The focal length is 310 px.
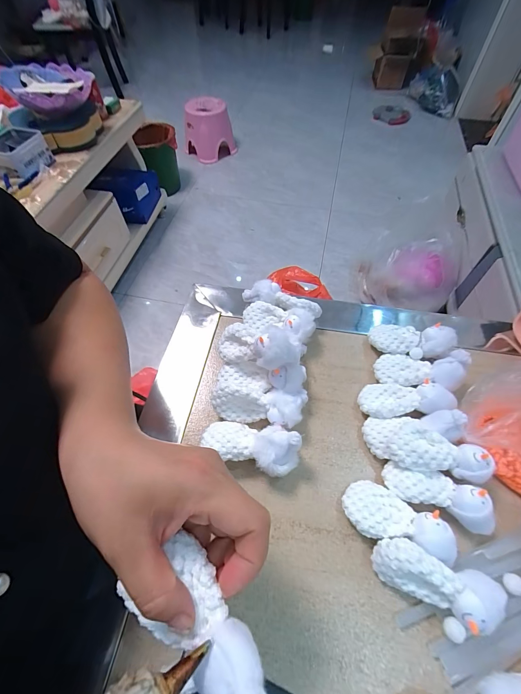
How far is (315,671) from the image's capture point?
214 mm

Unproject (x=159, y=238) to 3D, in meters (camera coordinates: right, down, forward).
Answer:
(-0.531, -0.570, 1.620)

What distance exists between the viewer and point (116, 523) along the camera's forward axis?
0.15 metres

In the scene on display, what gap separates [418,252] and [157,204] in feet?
3.98

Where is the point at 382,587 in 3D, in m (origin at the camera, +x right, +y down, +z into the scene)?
(0.094, 0.186, 0.238)

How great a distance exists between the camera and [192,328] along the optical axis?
1.279ft

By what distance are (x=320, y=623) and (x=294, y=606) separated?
2.1 cm

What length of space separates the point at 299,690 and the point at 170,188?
1.96 meters

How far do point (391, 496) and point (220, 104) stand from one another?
216.1 cm

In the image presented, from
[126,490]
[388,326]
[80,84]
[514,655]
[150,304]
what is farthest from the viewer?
[150,304]

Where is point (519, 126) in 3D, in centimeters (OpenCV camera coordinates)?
(94.8, -80.6, 112.4)

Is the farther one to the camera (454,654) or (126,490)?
(454,654)

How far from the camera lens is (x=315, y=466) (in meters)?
0.29

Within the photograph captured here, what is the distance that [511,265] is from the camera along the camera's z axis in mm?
863

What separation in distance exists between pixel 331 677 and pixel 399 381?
23.8 cm

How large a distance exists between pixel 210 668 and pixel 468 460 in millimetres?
231

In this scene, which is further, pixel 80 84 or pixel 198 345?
pixel 80 84

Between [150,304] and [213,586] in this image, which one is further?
[150,304]

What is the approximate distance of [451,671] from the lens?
0.21 m

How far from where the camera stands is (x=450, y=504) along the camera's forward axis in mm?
250

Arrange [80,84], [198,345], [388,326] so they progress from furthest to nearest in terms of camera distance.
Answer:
[80,84] → [198,345] → [388,326]

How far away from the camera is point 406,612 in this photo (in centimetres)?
23.0

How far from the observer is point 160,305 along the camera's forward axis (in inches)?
51.66
